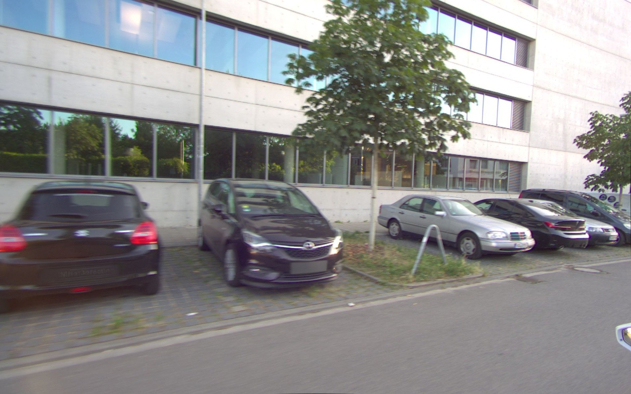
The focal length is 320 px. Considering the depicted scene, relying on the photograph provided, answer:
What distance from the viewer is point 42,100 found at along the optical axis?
839 centimetres

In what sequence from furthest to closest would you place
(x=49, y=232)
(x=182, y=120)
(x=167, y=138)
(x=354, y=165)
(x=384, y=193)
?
1. (x=167, y=138)
2. (x=354, y=165)
3. (x=384, y=193)
4. (x=182, y=120)
5. (x=49, y=232)

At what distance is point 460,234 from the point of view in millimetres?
8079

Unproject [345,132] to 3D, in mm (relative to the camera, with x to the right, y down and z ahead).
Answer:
(610, -1418, 7164)

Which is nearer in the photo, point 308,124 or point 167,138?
point 308,124

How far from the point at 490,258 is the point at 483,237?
777 millimetres

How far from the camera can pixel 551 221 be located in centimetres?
865

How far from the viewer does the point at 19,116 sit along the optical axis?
1317cm

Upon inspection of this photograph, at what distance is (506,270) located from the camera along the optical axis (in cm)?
678

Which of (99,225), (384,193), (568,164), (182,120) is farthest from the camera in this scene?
(568,164)

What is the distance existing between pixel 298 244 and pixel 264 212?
113cm

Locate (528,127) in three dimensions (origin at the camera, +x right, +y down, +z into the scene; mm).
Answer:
(12630, -4125, 19441)

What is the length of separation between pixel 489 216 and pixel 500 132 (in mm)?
12254

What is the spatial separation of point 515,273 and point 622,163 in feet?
31.8

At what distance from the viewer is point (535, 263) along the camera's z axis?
7503 mm

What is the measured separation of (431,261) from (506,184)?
52.2 ft

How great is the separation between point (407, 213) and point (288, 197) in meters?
4.21

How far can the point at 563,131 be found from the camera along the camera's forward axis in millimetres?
20989

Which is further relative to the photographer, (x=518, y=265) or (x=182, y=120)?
(x=182, y=120)

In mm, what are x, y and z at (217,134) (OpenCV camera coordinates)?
(-4809, -2970, 15479)

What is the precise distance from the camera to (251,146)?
16.5m

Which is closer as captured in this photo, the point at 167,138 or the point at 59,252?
the point at 59,252

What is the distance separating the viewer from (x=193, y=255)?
22.1 ft
